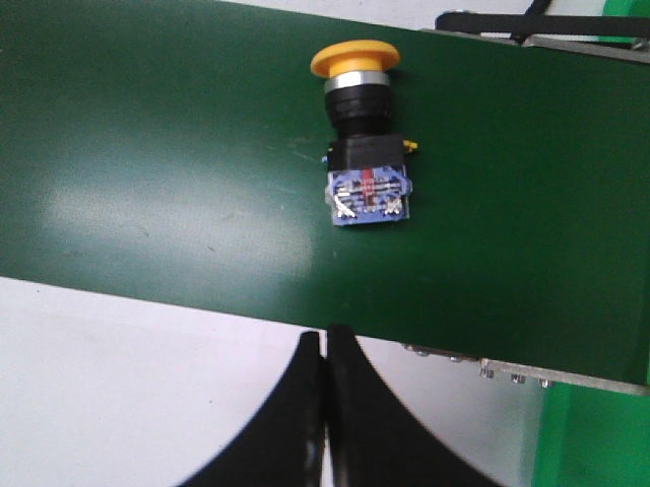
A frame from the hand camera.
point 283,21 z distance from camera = 241 mm
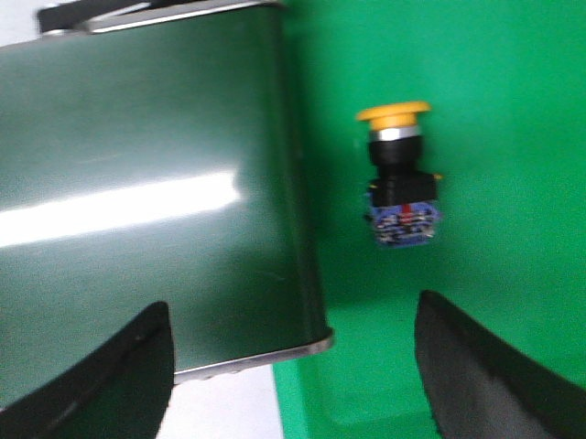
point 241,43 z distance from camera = 202 mm
